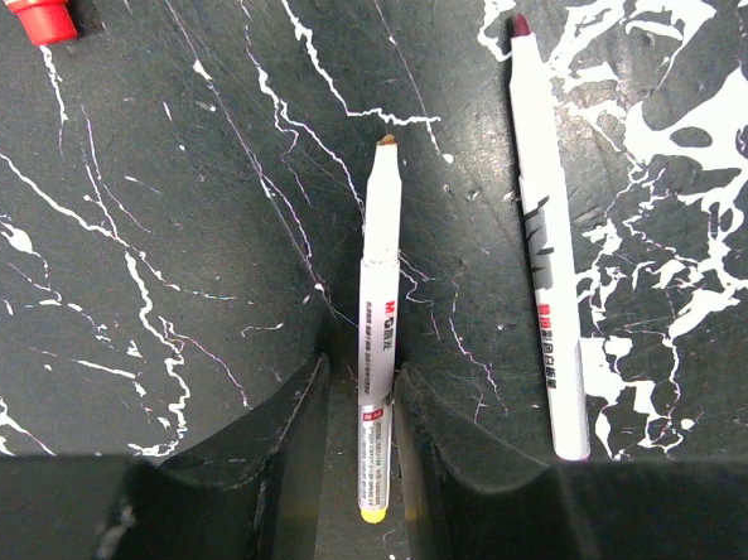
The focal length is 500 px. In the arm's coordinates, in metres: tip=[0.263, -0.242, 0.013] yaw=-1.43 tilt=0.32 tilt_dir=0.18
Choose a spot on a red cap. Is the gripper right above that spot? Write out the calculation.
Red cap: pixel (48, 24)
Spot straight below the gripper: (359, 368)
Error right in the picture ≈ -0.061 m
Error up in the picture ≈ 0.090 m
Picture right, in the arm's axes = (cos(yaw), sin(yaw)) = (cos(-1.43), sin(-1.43)) = (0.140, -0.990)
Picture up, in the arm's axes = (-sin(yaw), cos(yaw)) = (0.990, 0.140)
Move = error right · picture right + error up · picture up = -0.061 · (0.140, -0.990) + 0.090 · (0.990, 0.140) = (0.081, 0.073) m
Goal = tip + move = (0.263, -0.242) + (0.081, 0.073) = (0.344, -0.169) m
Length of the move = √(0.081² + 0.073²) = 0.109 m
Lined up (within 0.02 m)? 0.109 ≥ 0.02, so no
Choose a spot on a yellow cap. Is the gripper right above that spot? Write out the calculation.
Yellow cap: pixel (370, 516)
Spot straight below the gripper: (359, 368)
Error right in the picture ≈ 0.004 m
Error up in the picture ≈ -0.059 m
Picture right, in the arm's axes = (cos(yaw), sin(yaw)) = (cos(-1.43), sin(-1.43)) = (0.140, -0.990)
Picture up, in the arm's axes = (-sin(yaw), cos(yaw)) = (0.990, 0.140)
Move = error right · picture right + error up · picture up = 0.004 · (0.140, -0.990) + (-0.059) · (0.990, 0.140) = (-0.058, -0.012) m
Goal = tip + move = (0.263, -0.242) + (-0.058, -0.012) = (0.205, -0.254) m
Length of the move = √((-0.058)² + (-0.012)²) = 0.059 m
Lined up (within 0.02 m)? 0.059 ≥ 0.02, so no
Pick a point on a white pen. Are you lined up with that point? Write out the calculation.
White pen: pixel (544, 192)
Spot straight below the gripper: (359, 368)
Error right in the picture ≈ 0.043 m
Error up in the picture ≈ 0.058 m
Picture right, in the arm's axes = (cos(yaw), sin(yaw)) = (cos(-1.43), sin(-1.43)) = (0.140, -0.990)
Picture up, in the arm's axes = (-sin(yaw), cos(yaw)) = (0.990, 0.140)
Move = error right · picture right + error up · picture up = 0.043 · (0.140, -0.990) + 0.058 · (0.990, 0.140) = (0.063, -0.034) m
Goal = tip + move = (0.263, -0.242) + (0.063, -0.034) = (0.326, -0.276) m
Length of the move = √(0.063² + (-0.034)²) = 0.072 m
Lined up (within 0.02 m)? 0.072 ≥ 0.02, so no
